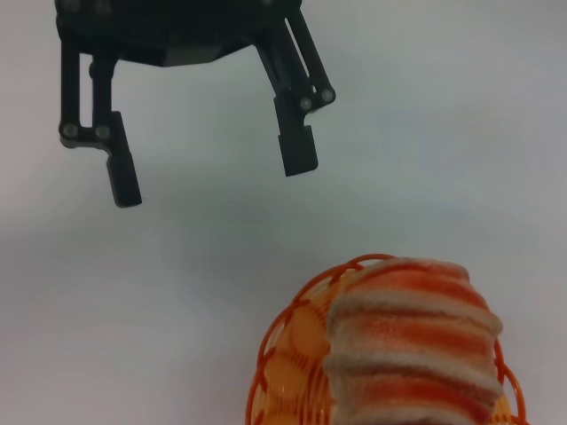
(1) How far away does the surface at (x=158, y=291) sit from the point where this was shot (cm)?
Solution: 30.8
(2) How far away does the surface at (x=23, y=334) sit from the point where this was shot (cm)?
Solution: 28.7
(3) What is the depth value of the surface at (x=148, y=360) (cm)?
Solution: 28.8
